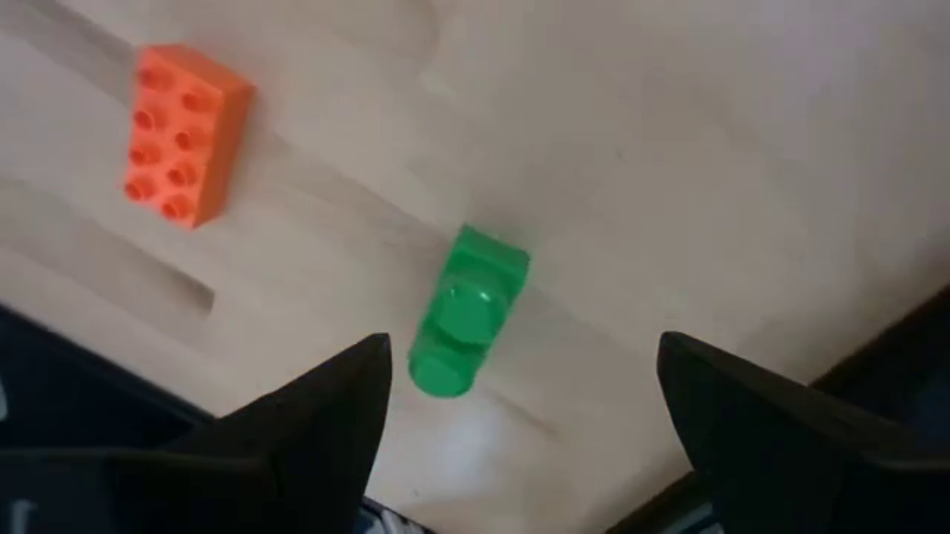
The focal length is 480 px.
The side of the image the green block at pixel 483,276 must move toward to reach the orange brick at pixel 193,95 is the left.
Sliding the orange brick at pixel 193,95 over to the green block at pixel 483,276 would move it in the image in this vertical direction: down.
